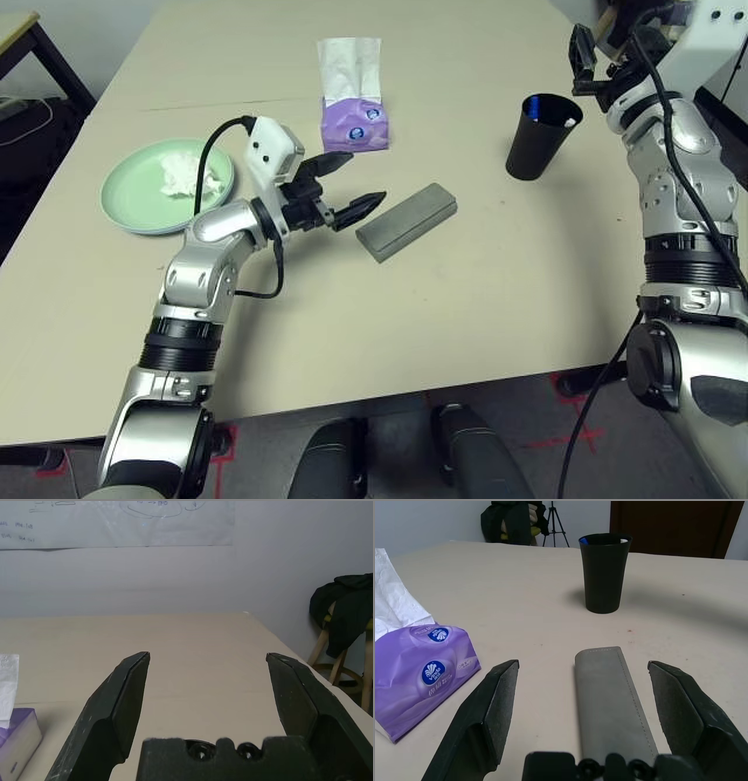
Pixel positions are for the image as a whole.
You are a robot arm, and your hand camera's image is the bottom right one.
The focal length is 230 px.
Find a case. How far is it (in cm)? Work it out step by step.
Pixel: (610, 704)
Opposite edges: (577, 711), (641, 704)
Size in pixels = √((641 − 577)² + (711 − 704)²) = 64 px
True size ≈ 5.8 cm
Depth = focal length × true size ÷ size in pixels = 230 × 5.8 ÷ 64 = 20.8 cm
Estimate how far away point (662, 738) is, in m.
0.202
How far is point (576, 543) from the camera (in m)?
2.296
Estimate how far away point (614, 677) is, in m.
0.230
